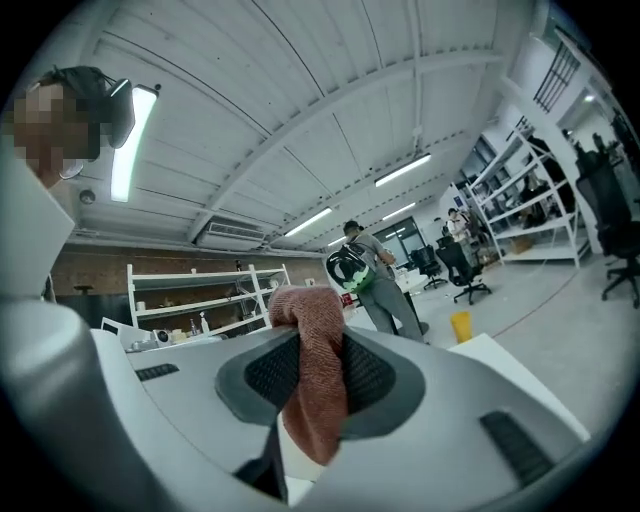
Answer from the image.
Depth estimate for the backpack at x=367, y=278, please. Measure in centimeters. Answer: Approximately 122.9 cm.
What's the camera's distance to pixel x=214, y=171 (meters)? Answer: I'd estimate 1.621 m.
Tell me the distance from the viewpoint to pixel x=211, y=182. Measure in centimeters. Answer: Approximately 175.6 cm.
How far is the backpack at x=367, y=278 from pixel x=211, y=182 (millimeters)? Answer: Best guess: 2339 mm.
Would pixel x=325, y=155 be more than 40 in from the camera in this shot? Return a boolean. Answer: True
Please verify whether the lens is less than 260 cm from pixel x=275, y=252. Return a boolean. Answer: False
